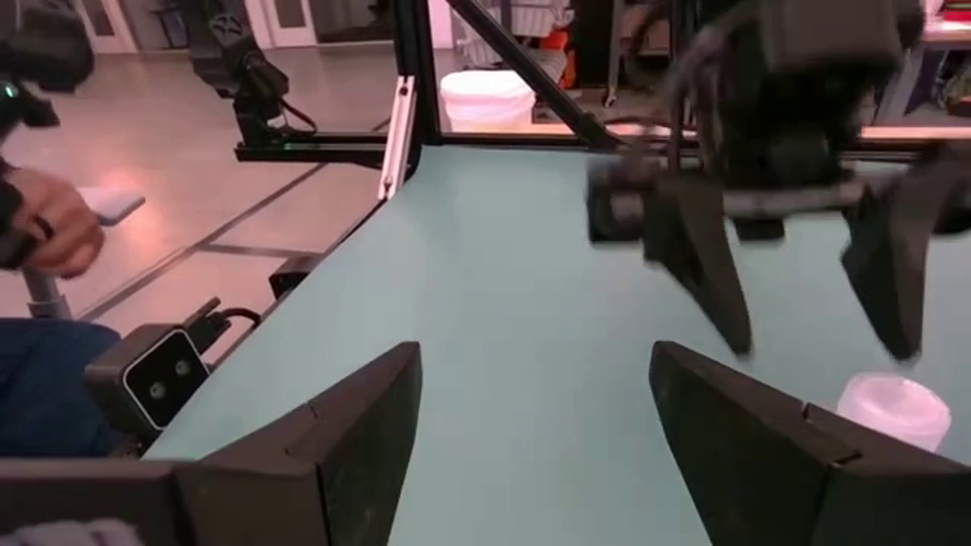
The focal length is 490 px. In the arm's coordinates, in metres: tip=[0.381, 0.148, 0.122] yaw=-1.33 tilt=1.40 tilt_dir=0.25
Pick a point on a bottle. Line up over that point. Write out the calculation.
Bottle: at (895, 410)
Going straight down, the gripper lands: below the image
Error right in the image ≈ 0.137 m
Error up in the image ≈ 0.047 m
Image right, in the arm's axes = (cos(yaw), sin(yaw)) = (cos(-1.33), sin(-1.33)) = (0.238, -0.971)
Image up, in the arm's axes = (-sin(yaw), cos(yaw)) = (0.971, 0.238)
Move = error right · image right + error up · image up = 0.137 · (0.238, -0.971) + 0.047 · (0.971, 0.238) = (0.078, -0.122) m
New position = tip + move = (0.381, 0.148) + (0.078, -0.122) = (0.459, 0.026) m
Length of the move = √(0.078² + (-0.122)²) = 0.145 m
Lined up already (within 0.02 m)? 0.145 ≥ 0.02, so no
